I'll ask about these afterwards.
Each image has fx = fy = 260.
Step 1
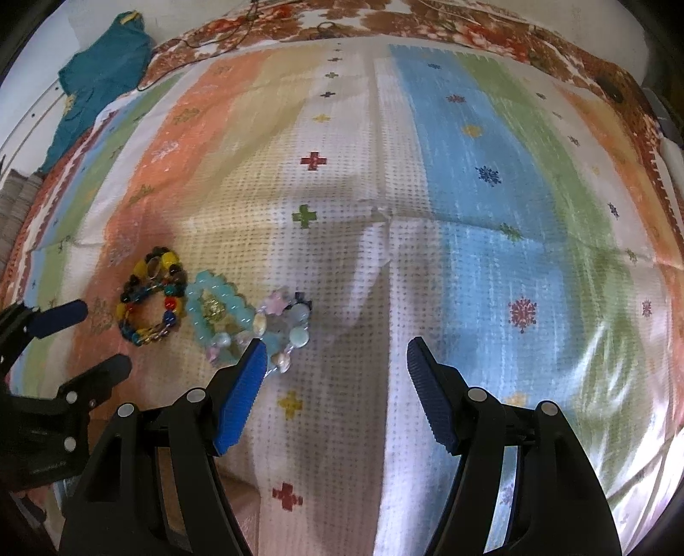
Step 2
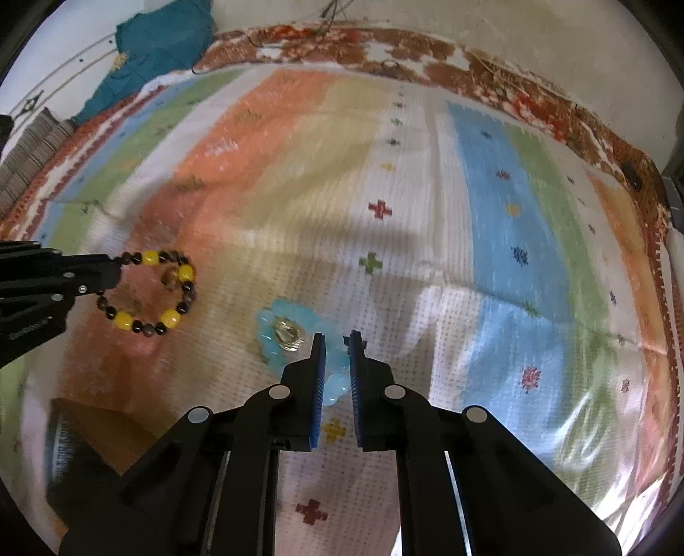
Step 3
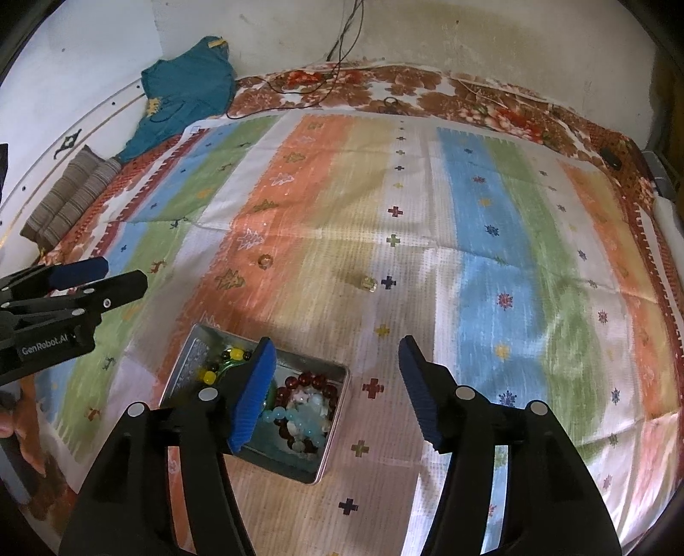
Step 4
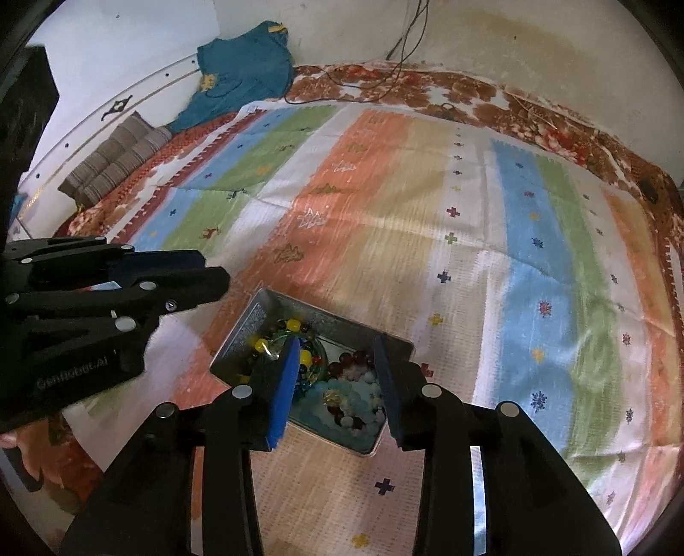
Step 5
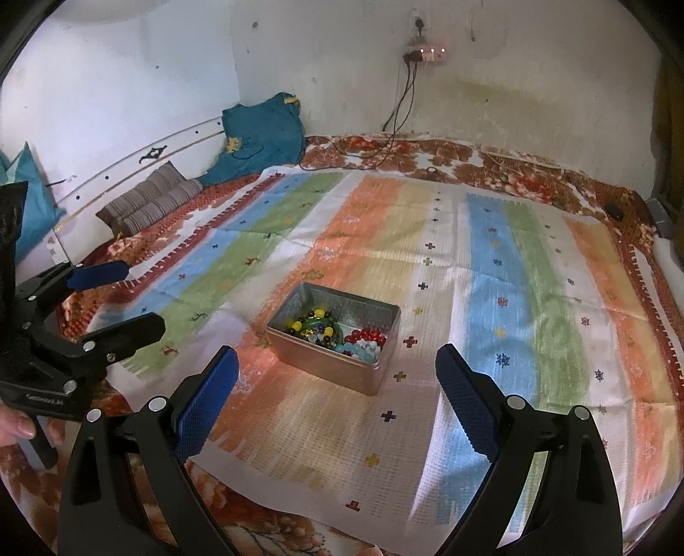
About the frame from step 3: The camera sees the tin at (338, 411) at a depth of 16.2 centimetres.
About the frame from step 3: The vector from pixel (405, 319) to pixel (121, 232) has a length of 53.6 centimetres.
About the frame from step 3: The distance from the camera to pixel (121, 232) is 38.3 centimetres.
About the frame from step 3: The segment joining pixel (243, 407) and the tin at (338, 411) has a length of 10.5 centimetres.
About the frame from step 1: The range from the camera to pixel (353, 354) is 13.5 centimetres.
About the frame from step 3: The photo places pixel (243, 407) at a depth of 7.3 centimetres.
